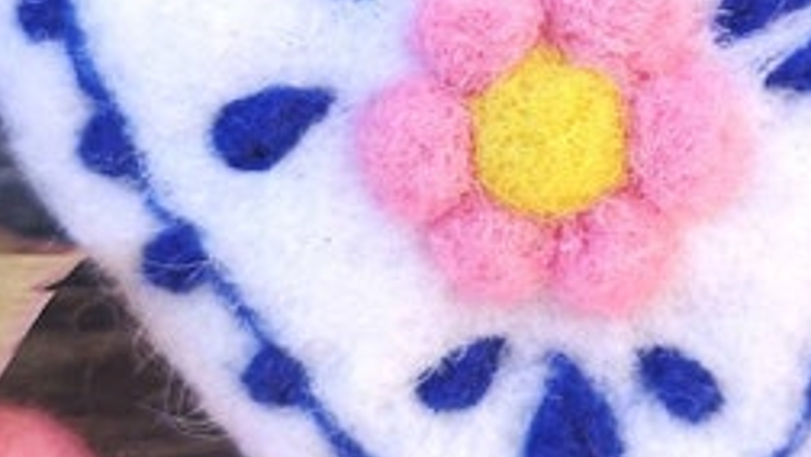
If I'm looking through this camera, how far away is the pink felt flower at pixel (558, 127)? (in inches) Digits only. 8.3
